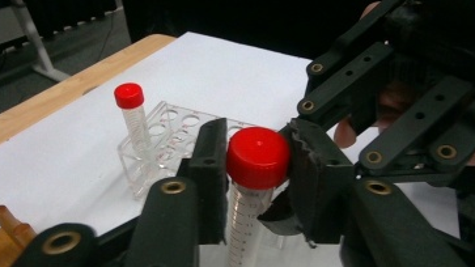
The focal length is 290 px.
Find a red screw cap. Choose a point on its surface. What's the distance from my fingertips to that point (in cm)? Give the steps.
Where the fingertips would meet: pixel (255, 152), depth ≈ 11.4 cm
Red screw cap: pixel (128, 92), depth ≈ 21.2 cm
Ahead = object depth - fingertip depth = 21.2 - 11.4 = 9.8 cm
Right of the fingertips ≈ -8.6 cm
Down from the fingertips ≈ -3.9 cm
Total distance = sqrt(ahead^2 + right^2 + down^2) = sqrt(9.8^2 + (-8.6)^2 + (-3.9)^2) = 13.6 cm
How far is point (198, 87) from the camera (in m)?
0.457
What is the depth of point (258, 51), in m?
0.553
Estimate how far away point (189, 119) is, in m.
0.286
